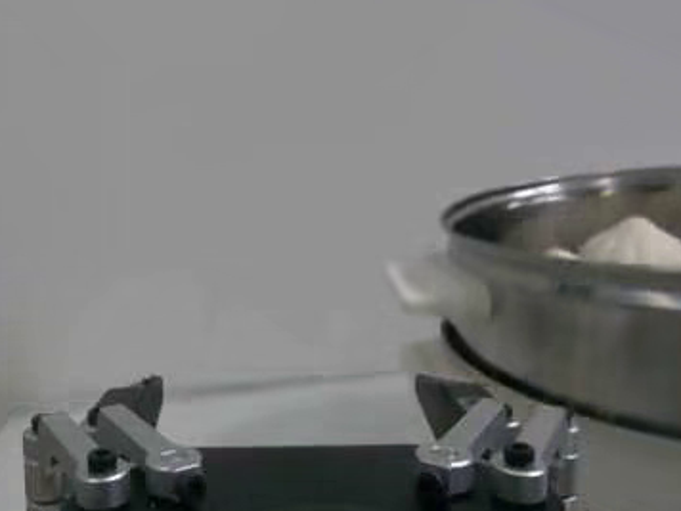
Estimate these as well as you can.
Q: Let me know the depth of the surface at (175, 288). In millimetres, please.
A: around 656mm
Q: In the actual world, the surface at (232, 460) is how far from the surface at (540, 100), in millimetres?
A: around 575mm
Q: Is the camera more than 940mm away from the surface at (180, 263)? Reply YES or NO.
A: NO
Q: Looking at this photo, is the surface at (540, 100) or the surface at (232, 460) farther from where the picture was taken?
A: the surface at (540, 100)
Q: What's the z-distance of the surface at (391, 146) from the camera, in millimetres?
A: around 650mm
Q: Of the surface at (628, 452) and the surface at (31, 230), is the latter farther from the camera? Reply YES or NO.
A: YES
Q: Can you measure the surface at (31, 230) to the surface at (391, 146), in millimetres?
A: around 384mm
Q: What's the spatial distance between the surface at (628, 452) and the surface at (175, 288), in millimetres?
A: around 474mm
